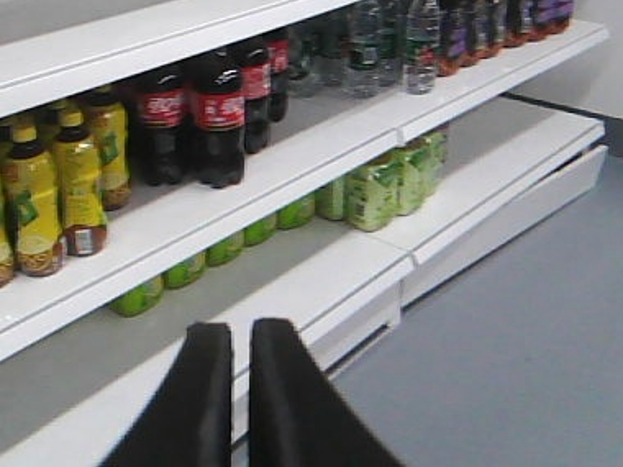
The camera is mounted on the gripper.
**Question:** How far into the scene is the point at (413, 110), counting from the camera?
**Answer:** The depth is 1.6 metres.

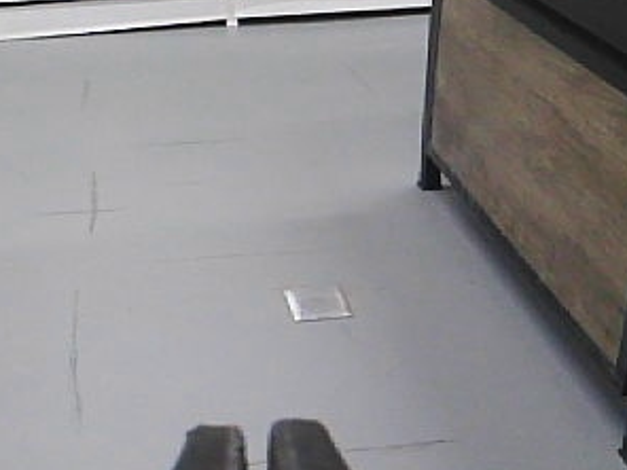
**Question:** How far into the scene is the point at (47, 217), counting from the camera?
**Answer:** The depth is 2.4 metres.

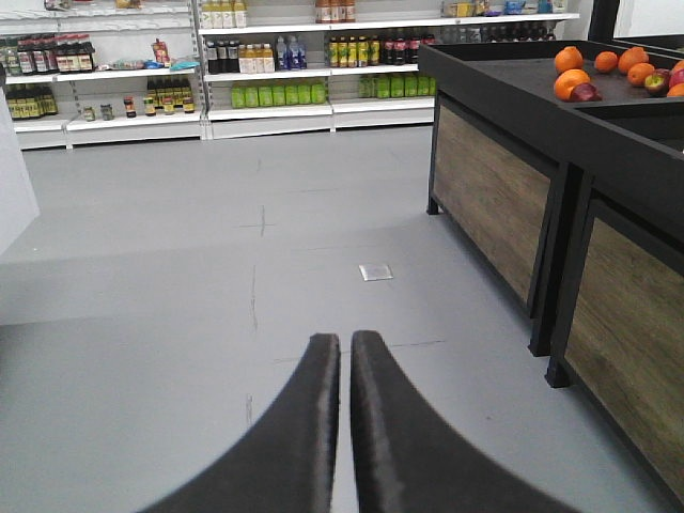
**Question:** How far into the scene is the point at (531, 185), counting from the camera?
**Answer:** The depth is 1.5 metres.

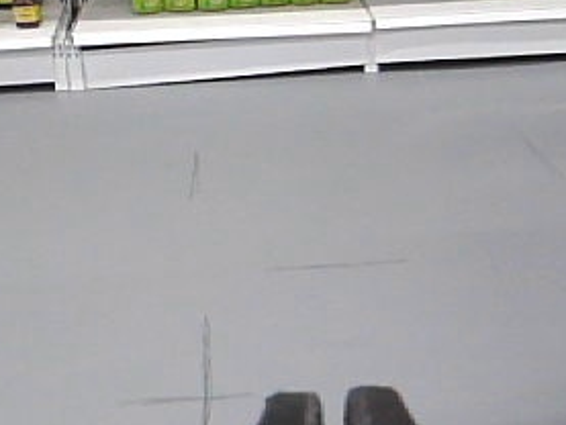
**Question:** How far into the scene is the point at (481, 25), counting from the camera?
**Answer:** The depth is 3.1 metres.

